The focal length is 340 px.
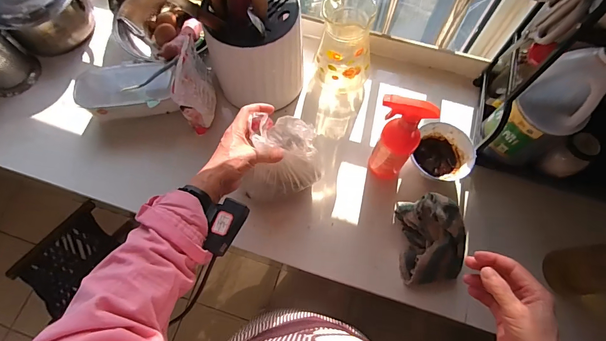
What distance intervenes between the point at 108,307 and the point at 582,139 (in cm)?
77.1

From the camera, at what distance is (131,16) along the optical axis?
814 millimetres

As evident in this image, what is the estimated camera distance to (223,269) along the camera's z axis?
4.489ft

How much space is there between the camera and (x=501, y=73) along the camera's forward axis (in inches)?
28.42

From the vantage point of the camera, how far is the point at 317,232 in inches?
26.47

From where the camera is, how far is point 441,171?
70.6cm

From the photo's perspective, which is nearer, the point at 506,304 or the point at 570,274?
the point at 506,304

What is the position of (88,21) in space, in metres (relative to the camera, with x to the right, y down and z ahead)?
(-0.532, -0.369, 0.843)

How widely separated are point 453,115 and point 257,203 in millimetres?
493

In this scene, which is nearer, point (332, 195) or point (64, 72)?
point (332, 195)

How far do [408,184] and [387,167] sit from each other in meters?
0.08

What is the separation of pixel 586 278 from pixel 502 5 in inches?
24.45

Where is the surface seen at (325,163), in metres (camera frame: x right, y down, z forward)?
(0.049, -0.014, 0.729)

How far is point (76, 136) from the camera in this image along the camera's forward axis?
2.424ft

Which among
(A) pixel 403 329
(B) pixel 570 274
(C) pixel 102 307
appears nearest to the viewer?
(C) pixel 102 307

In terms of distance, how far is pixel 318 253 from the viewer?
657mm

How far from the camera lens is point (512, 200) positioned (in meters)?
1.01

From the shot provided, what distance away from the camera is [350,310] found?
4.460 feet

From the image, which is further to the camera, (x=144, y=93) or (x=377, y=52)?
(x=377, y=52)

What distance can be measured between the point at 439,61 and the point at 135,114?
27.67 inches

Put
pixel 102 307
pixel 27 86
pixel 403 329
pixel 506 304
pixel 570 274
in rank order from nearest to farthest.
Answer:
pixel 102 307
pixel 506 304
pixel 570 274
pixel 27 86
pixel 403 329

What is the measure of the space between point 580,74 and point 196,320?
53.90 inches

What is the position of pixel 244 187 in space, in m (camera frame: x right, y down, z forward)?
(-0.118, 0.033, 0.684)
